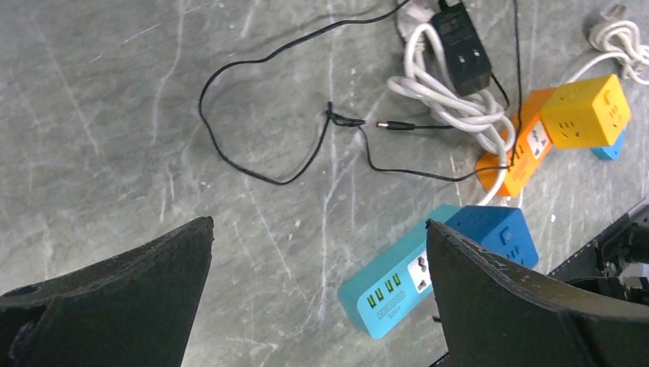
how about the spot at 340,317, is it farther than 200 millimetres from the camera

Yes.

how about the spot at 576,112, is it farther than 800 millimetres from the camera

No.

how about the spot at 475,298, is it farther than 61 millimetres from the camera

Yes.

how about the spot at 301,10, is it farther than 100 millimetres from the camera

Yes.

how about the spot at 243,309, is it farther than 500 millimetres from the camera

No.

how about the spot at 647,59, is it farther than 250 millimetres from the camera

Yes.

